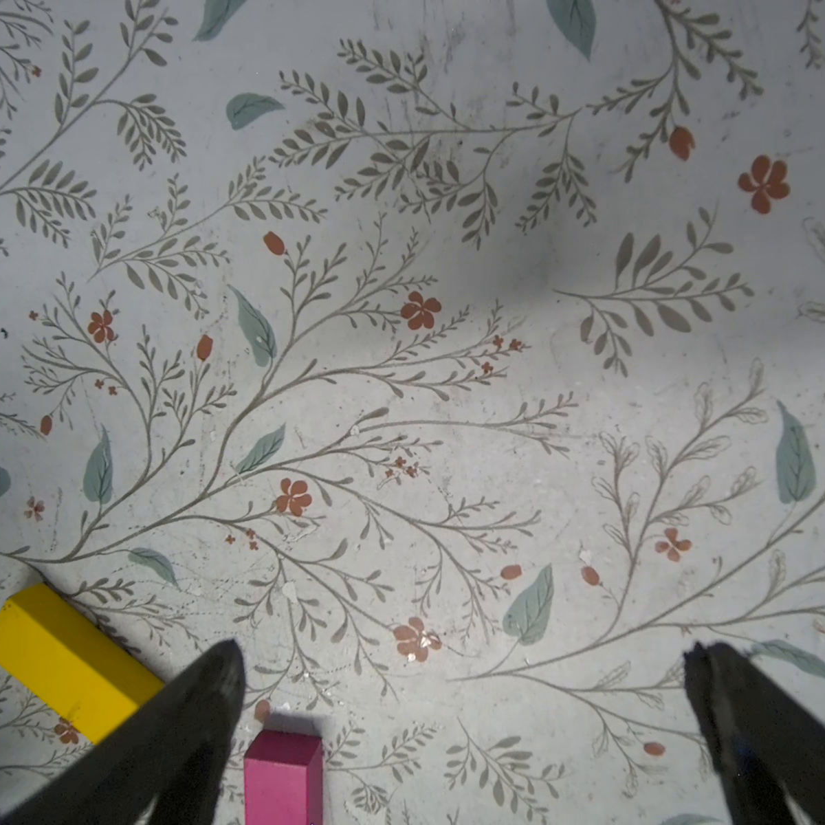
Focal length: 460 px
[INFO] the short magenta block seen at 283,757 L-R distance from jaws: left 82 mm
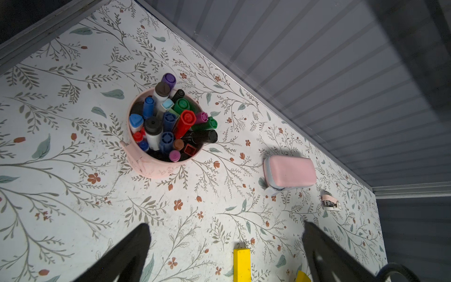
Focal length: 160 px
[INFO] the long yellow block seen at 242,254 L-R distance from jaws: right 30 mm
